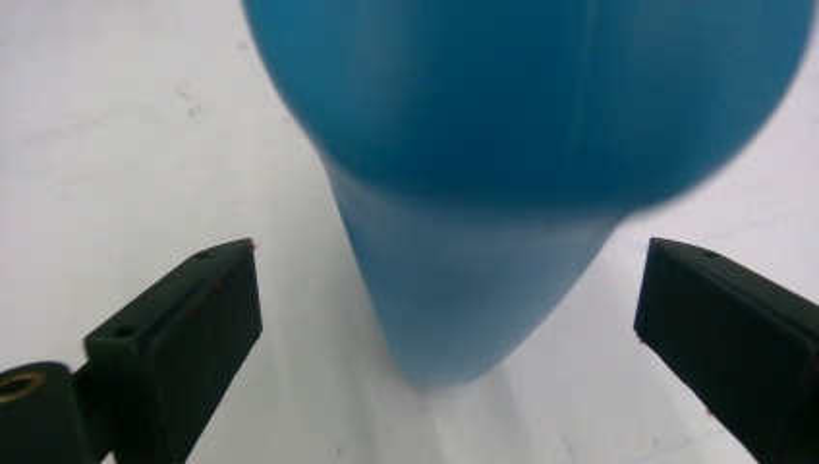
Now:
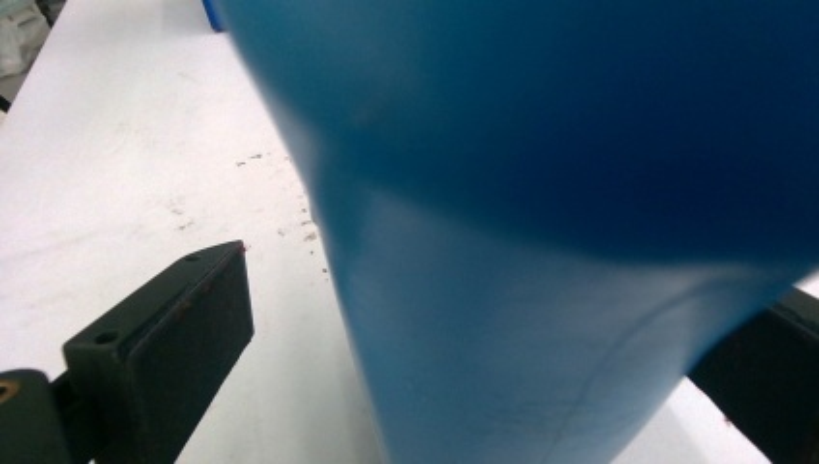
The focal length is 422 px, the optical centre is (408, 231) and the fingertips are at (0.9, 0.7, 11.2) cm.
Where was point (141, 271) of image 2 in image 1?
[159, 154]
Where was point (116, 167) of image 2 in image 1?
[116, 43]
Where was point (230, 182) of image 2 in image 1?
[233, 67]
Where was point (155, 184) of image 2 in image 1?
[159, 65]
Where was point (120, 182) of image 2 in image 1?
[123, 61]
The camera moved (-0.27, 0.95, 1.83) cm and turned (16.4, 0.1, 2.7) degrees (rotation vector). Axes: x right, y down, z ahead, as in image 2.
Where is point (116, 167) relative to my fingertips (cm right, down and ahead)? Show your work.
Same point in image 1: (116, 43)
Lens distortion: small, but the point shifts too little to triangulate reliably
Depth ≈ 25.2 cm
Right of the camera ≈ -17.7 cm
Down from the camera ≈ -3.9 cm
From the fingertips = (right, down, depth) - fingertips = (-17.7, -3.9, 25.2) - (0.9, 0.7, 11.2) = (-18.6, -4.6, 14.0) cm
Would the fingertips close on that exact spot? no
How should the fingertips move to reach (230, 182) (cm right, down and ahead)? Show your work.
Same point in image 1: (233, 67)
Lens distortion: small, but the point shifts too little to triangulate reliably
Depth ≈ 24.2 cm
Right of the camera = (x - centre x) · depth / focal length = (230 - 408) · 24.2 / 422 = -10.2 cm
Down from the camera = (y - centre y) · depth / focal length = (182 - 231) · 24.2 / 422 = -2.8 cm
From the fingertips = (right, down, depth) - fingertips = (-10.2, -2.8, 24.2) - (0.9, 0.7, 11.2) = (-11.1, -3.5, 13.0) cm
Would the fingertips close on that exact spot? no
